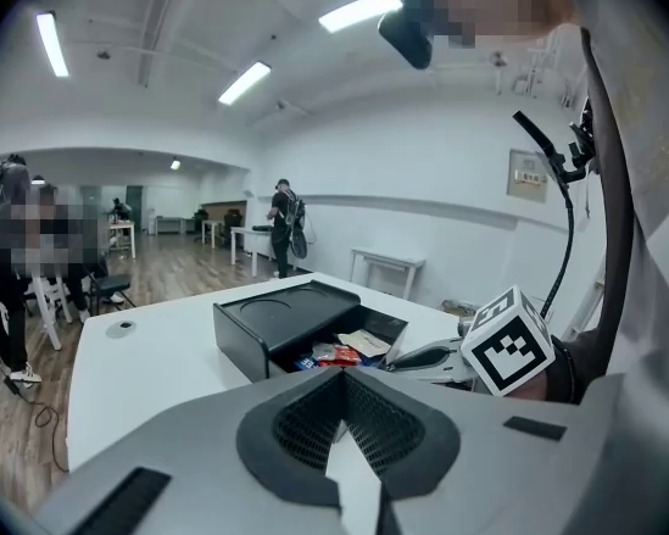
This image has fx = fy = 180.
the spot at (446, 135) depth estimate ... 1.79 m
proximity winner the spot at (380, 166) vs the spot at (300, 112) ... the spot at (380, 166)
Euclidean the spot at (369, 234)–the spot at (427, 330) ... 2.33 m
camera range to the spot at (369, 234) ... 2.64 m
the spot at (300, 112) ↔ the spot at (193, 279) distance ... 3.33 m
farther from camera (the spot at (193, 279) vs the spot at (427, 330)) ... the spot at (193, 279)
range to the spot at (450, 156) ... 1.82 m
